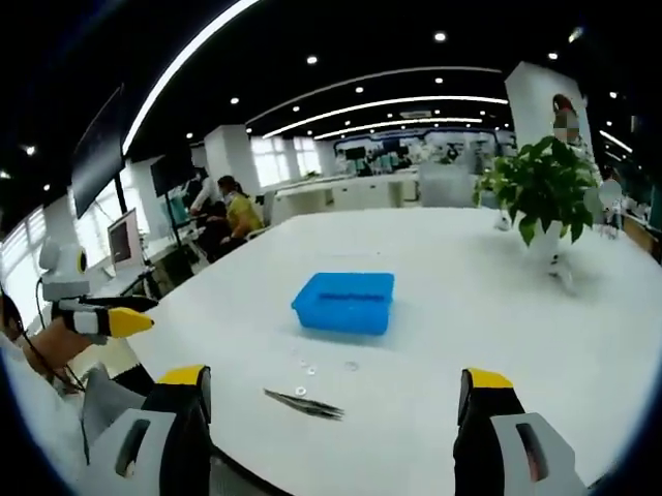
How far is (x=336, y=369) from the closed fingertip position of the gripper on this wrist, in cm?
18.6

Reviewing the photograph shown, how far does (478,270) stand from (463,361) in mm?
288

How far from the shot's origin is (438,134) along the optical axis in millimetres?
4067

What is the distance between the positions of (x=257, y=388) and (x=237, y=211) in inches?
77.15

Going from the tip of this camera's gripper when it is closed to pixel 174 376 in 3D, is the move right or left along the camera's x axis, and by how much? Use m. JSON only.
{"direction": "left", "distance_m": 0.082}

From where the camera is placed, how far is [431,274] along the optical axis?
0.47 m

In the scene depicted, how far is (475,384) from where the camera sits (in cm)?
7.4

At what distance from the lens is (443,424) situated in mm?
177

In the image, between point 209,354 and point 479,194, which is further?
point 479,194

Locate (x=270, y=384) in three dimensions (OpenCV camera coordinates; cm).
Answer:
(-9.1, 17.5, 27.2)

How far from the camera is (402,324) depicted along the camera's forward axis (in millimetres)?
348

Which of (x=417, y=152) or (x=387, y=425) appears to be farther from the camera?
(x=417, y=152)

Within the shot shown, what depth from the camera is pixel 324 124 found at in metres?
4.90

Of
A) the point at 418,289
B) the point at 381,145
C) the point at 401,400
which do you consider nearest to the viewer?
the point at 401,400

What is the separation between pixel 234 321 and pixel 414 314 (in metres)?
0.36

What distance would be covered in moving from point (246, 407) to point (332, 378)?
0.13 meters

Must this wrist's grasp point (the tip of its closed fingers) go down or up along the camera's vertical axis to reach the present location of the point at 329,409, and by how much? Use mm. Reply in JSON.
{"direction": "down", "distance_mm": 120}

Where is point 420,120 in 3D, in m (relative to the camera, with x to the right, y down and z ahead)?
(2.112, -3.503, 4.190)

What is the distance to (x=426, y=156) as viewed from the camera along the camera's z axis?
172.28 inches

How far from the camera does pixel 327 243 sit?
75.3cm

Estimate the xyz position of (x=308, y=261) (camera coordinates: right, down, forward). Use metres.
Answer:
(-0.074, -0.005, 0.637)

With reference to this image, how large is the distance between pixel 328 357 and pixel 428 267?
0.34 m

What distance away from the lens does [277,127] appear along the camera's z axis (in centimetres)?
447.8

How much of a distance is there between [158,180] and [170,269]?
4.046 ft

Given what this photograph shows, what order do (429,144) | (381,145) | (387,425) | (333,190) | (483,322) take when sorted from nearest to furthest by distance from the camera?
1. (387,425)
2. (483,322)
3. (333,190)
4. (429,144)
5. (381,145)

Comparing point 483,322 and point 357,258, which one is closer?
point 483,322

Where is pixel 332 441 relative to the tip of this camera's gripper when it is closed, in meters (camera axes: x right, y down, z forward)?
(-0.006, 0.139, 0.061)
